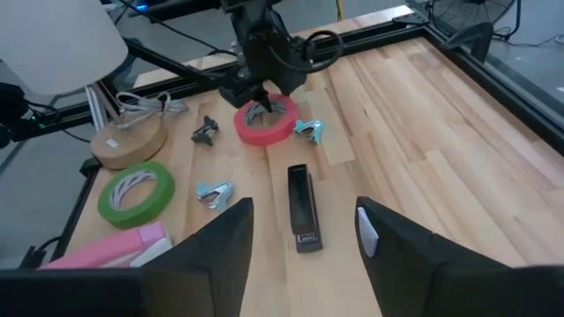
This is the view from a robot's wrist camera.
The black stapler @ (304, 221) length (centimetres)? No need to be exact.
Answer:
12 centimetres
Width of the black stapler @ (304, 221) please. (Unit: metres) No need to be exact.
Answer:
0.03 metres
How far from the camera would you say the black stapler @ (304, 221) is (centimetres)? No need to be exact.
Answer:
33 centimetres
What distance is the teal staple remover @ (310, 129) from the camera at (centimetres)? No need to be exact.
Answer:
49 centimetres
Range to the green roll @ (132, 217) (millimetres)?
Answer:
429 millimetres
